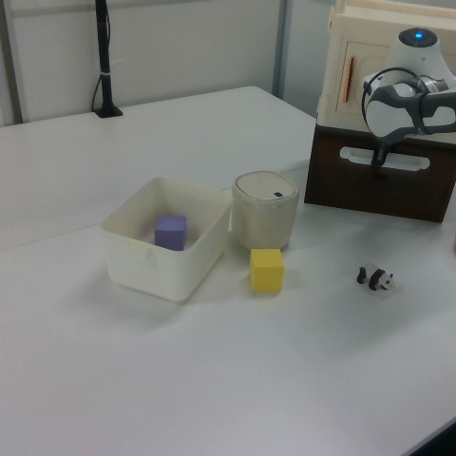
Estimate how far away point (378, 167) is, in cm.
130.9
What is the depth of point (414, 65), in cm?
103.2
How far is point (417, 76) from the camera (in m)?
1.047
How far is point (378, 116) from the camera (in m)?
1.002
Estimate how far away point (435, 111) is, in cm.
89.5
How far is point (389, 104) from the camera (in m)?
0.981
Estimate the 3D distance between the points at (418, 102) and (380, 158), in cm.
30.5
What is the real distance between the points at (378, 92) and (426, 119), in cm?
12.5
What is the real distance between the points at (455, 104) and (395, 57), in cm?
22.9
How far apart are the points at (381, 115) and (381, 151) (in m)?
0.234
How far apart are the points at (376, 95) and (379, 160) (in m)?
0.238
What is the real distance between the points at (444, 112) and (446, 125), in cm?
2.1
